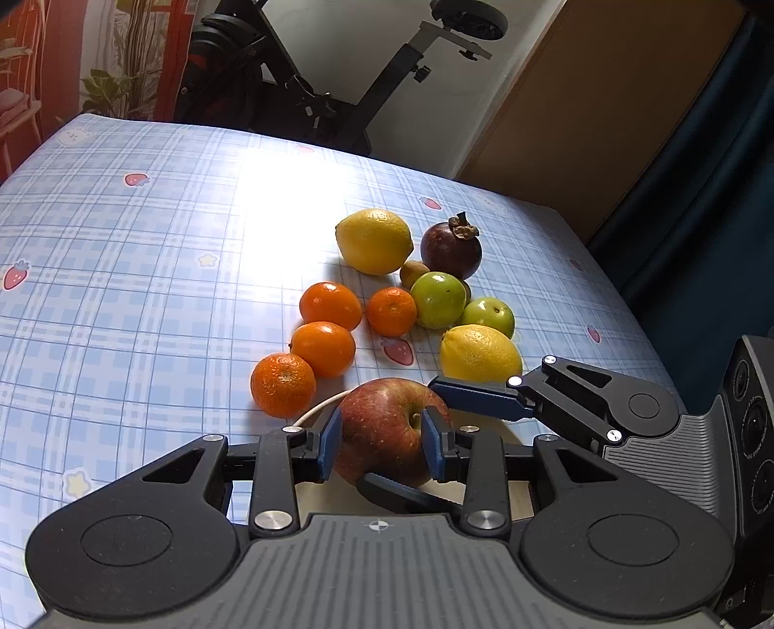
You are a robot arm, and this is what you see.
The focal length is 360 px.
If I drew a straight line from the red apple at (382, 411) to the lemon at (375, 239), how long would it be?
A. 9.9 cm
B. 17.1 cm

B

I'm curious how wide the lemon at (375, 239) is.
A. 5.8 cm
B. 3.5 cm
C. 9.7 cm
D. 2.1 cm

A

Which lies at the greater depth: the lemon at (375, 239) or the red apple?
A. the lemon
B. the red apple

A

